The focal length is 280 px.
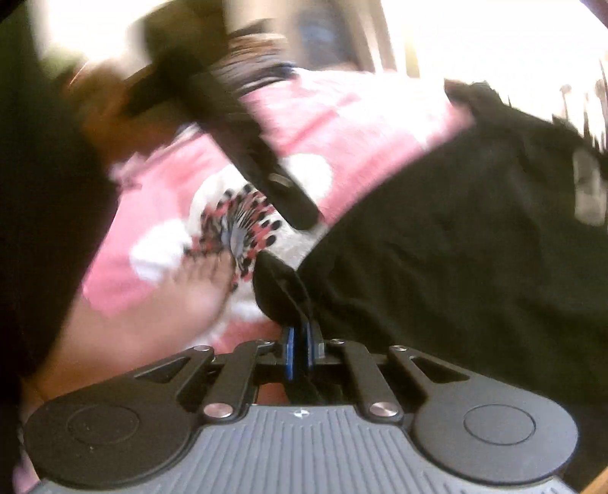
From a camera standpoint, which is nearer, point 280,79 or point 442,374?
point 442,374

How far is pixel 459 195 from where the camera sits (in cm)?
20.0

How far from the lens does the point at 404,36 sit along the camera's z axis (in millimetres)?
1124

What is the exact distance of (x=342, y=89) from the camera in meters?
0.431

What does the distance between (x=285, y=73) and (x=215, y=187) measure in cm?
43.7

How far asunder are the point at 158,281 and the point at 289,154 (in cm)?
19.8

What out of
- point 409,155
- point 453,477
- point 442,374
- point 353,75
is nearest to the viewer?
point 453,477

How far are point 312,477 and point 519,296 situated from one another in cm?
16.4

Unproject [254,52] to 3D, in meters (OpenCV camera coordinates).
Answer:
(-0.111, -0.476, 0.510)

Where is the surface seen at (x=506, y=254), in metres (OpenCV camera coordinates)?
(0.137, -0.005, 0.157)

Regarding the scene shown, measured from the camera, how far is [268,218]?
254 mm

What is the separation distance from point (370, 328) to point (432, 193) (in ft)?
0.404

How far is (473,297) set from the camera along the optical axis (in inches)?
5.94

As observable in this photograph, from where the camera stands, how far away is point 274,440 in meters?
0.049

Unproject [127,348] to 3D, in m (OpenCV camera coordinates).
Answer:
(-0.124, 0.060, 0.165)

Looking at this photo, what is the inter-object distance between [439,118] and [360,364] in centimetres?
32.5

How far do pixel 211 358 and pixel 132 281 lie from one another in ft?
0.752

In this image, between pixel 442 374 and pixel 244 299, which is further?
pixel 244 299

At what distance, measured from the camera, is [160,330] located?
0.194 meters

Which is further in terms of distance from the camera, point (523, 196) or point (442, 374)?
point (523, 196)

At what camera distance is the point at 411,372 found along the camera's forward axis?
7.2 cm

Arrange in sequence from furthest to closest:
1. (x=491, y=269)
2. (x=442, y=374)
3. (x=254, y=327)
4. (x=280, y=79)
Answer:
1. (x=280, y=79)
2. (x=254, y=327)
3. (x=491, y=269)
4. (x=442, y=374)

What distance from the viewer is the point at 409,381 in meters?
0.069
